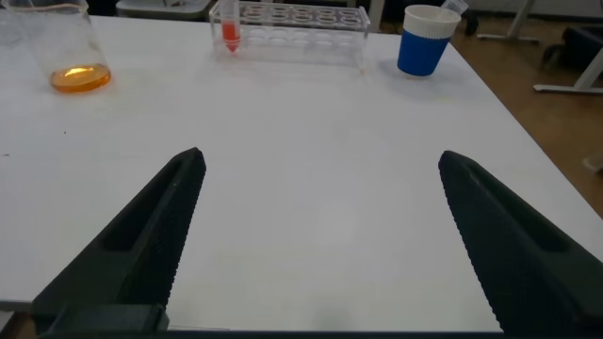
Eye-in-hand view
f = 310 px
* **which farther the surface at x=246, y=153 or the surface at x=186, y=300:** The surface at x=246, y=153.
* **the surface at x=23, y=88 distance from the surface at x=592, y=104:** 275.1 centimeters.
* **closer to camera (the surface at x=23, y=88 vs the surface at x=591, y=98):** The surface at x=23, y=88.
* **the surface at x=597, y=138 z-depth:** 166.9 centimeters.
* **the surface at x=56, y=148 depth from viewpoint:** 33.1 centimeters.
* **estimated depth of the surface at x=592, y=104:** 194.5 centimeters.
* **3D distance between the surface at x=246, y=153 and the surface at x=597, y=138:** 216.9 centimeters.
